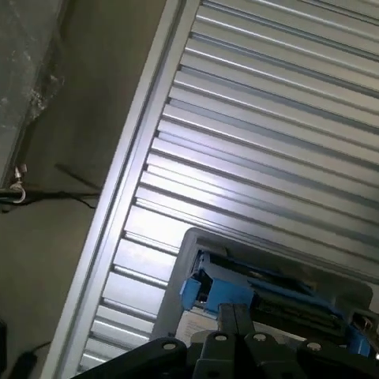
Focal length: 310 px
How far is the floor located at (75,118) from where the picture was taken (millimetres)? Roughly is fine. -> 1225 millimeters
What's the depth of the disk located at (292,304) in this frame (millimetres)? Roughly is fine. -> 195 millimeters
depth from camera for the surface at (273,143)
Report lengths in millimetres. Roughly is fine. -> 343 millimeters
Estimate the camera's range to the surface at (34,162). Report lengths in millimetres. Roughly is fine. -> 1238 millimeters
Depth-wise, which is further back, the surface at (186,126) or the surface at (148,36)? -> the surface at (148,36)
At what distance from the camera does the surface at (247,30) appear (millimetres)? Roughly is fine. -> 352 millimeters
Range to the surface at (327,105) (millimetres)? Roughly is fine. -> 339 millimeters
